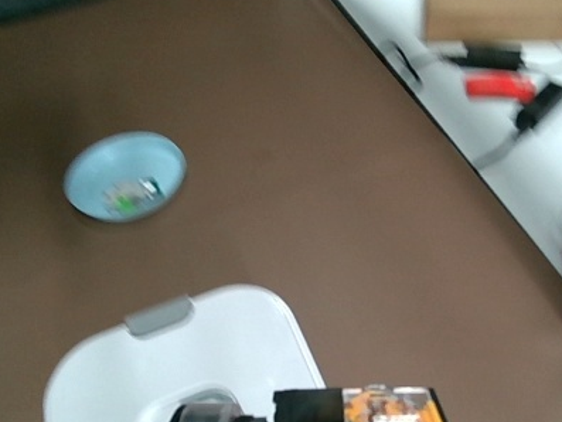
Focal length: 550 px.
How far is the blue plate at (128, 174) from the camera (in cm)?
85.1
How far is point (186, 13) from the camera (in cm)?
120.2
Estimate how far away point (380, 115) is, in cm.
95.1
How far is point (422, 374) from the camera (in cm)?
65.5
